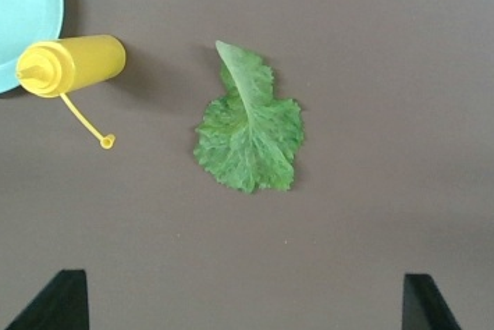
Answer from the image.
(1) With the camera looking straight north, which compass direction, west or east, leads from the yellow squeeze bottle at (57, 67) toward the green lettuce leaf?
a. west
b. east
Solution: b.
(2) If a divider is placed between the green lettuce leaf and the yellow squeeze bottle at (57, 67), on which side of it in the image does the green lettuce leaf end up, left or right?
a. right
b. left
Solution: a.
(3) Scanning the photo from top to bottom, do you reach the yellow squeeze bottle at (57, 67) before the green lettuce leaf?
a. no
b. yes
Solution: b.
